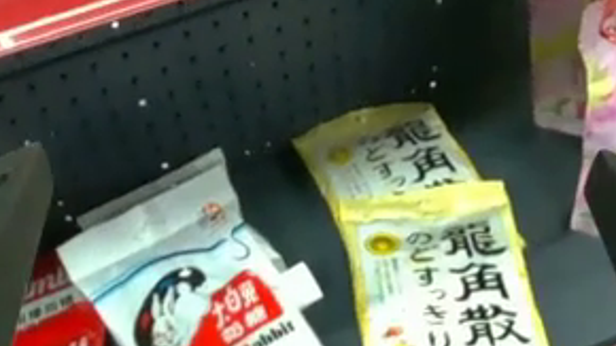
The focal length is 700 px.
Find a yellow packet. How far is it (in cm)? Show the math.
Position in the image: (449, 317)
Edge pixels: (357, 313), (533, 292)
Size in pixels = sqrt((533 - 357)^2 + (313 - 292)^2) = 177 px
True size ≈ 12.3 cm
Distance = focal length * true size / size in pixels = 700 * 12.3 / 177 = 48.6 cm
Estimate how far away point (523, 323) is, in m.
0.477
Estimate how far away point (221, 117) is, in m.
0.599
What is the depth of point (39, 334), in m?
0.501
